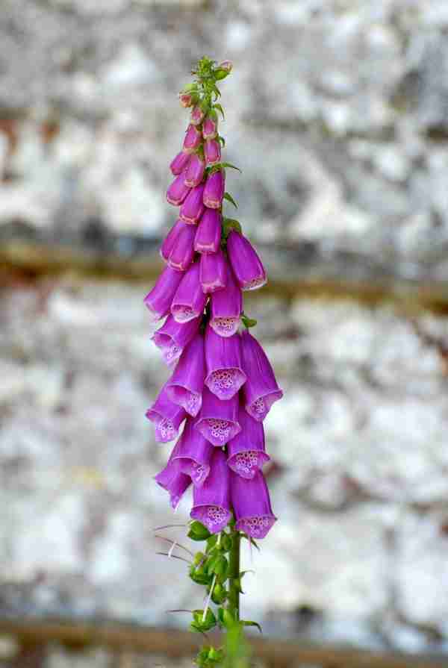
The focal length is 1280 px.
Can you estimate how wide the green stem at pixel (x=234, y=574) actually is? Use a full sentence.
The breadth of the green stem at pixel (x=234, y=574) is about 5 mm.
How much is the distance from the green stem at pixel (x=234, y=574) to the drooping flower bell at pixel (x=257, y=378)? Use a full sentence.
The straight-line distance between the green stem at pixel (x=234, y=574) and the drooping flower bell at pixel (x=257, y=378) is 112 mm.
